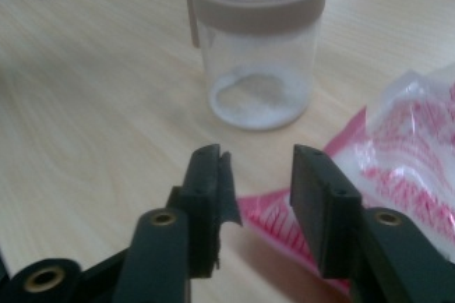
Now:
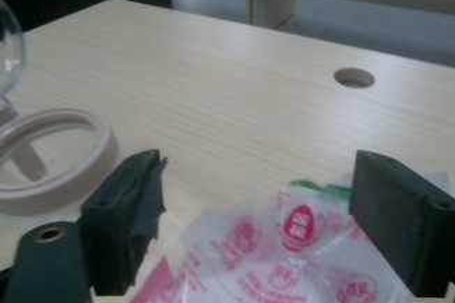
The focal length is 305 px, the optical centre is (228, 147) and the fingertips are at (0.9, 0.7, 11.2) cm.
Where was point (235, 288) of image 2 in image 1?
[450, 141]
